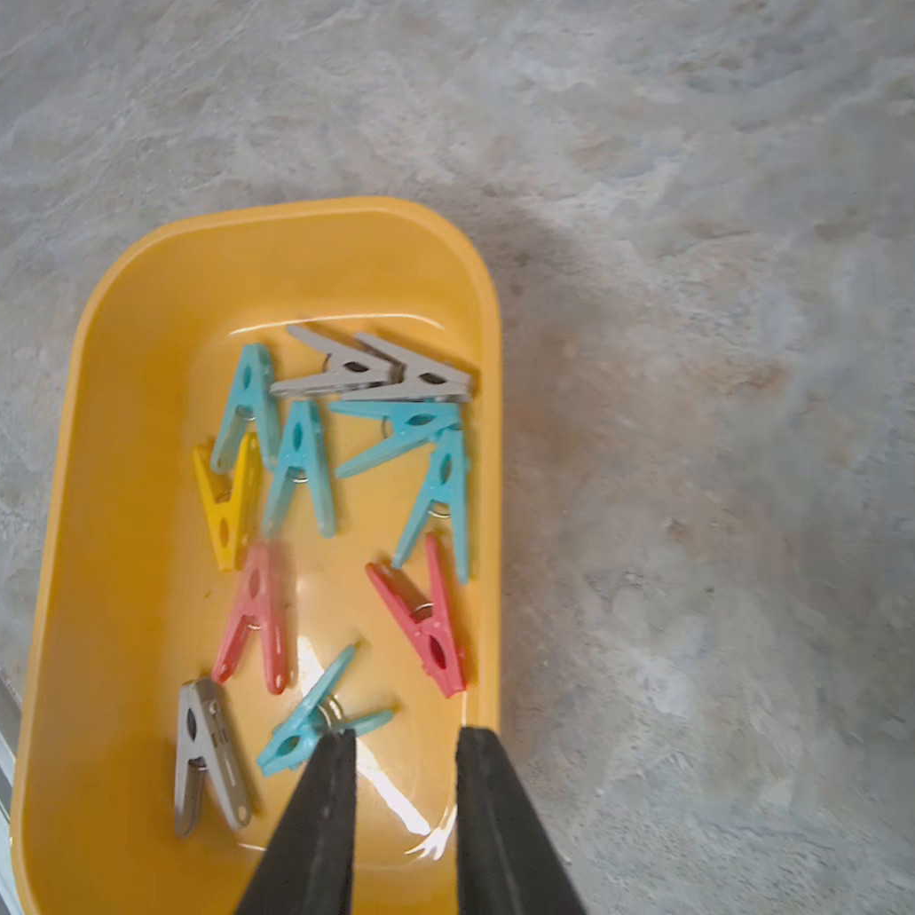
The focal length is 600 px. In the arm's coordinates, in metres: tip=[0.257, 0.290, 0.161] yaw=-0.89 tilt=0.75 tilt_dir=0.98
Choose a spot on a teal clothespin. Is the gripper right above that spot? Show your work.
Teal clothespin: at (317, 717)
Where the gripper would land: (483, 677)
Offset right in the image ≈ -0.074 m
Offset up in the image ≈ -0.025 m
Image right, in the arm's axes = (cos(yaw), sin(yaw)) = (cos(-0.89), sin(-0.89)) = (0.629, -0.777)
Image up, in the arm's axes = (-sin(yaw), cos(yaw)) = (0.777, 0.629)
Move = offset right · image right + offset up · image up = -0.074 · (0.629, -0.777) + (-0.025) · (0.777, 0.629) = (-0.066, 0.042) m
Goal = tip + move = (0.257, 0.290) + (-0.066, 0.042) = (0.191, 0.332) m
Length of the move = √((-0.066)² + 0.042²) = 0.078 m
Lined up (within 0.02 m)? 0.078 ≥ 0.02, so no
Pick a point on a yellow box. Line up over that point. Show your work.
Yellow box: at (130, 366)
Where the gripper would land: (483, 677)
Offset right in the image ≈ -0.148 m
Offset up in the image ≈ 0.103 m
Image right, in the arm's axes = (cos(yaw), sin(yaw)) = (cos(-0.89), sin(-0.89)) = (0.629, -0.777)
Image up, in the arm's axes = (-sin(yaw), cos(yaw)) = (0.777, 0.629)
Move = offset right · image right + offset up · image up = -0.148 · (0.629, -0.777) + 0.103 · (0.777, 0.629) = (-0.013, 0.180) m
Goal = tip + move = (0.257, 0.290) + (-0.013, 0.180) = (0.244, 0.470) m
Length of the move = √((-0.013)² + 0.180²) = 0.180 m
Lined up before the move (within 0.02 m)? 0.180 ≥ 0.02, so no
